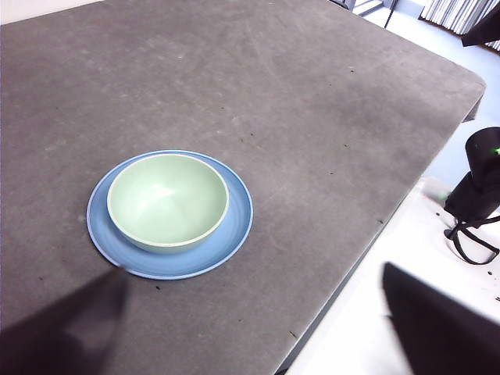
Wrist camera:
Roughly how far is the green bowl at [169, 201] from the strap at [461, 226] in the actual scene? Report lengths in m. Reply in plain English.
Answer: Straight-line distance, the green bowl at [169, 201] to the strap at [461, 226]: 0.419m.
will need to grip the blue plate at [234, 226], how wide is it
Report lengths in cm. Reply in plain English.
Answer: Side to side, the width of the blue plate at [234, 226] is about 20.8cm.
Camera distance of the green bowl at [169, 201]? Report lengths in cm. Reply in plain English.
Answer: From the viewpoint of this photo, the green bowl at [169, 201] is 47.6cm away.
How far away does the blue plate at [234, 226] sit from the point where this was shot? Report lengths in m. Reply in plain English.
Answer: The blue plate at [234, 226] is at a depth of 0.460m.
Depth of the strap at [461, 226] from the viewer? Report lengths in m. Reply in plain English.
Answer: Along the camera's viewing axis, the strap at [461, 226] is 0.518m out.
